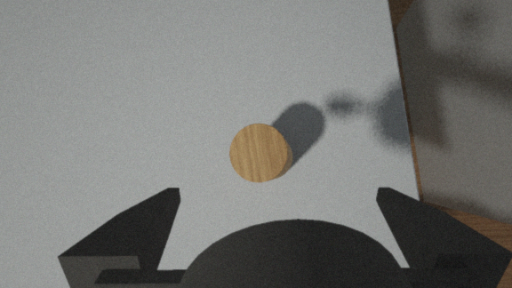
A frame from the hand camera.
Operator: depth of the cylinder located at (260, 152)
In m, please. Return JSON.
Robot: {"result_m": 0.243}
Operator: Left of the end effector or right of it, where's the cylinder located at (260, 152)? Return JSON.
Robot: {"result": "left"}
